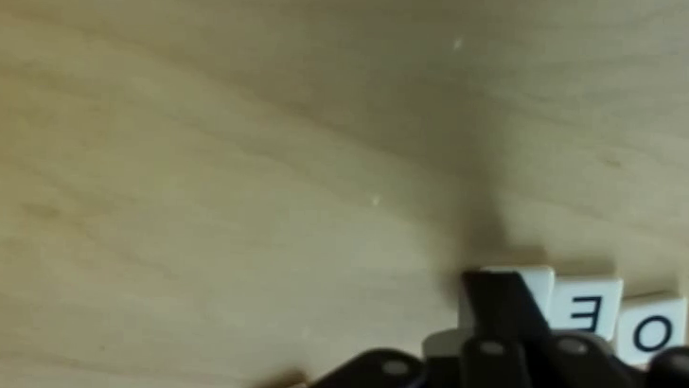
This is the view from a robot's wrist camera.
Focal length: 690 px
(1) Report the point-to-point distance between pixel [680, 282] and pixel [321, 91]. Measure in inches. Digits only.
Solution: 4.2
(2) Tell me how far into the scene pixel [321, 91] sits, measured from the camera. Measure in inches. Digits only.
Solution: 5.9
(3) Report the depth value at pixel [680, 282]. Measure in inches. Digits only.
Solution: 7.0
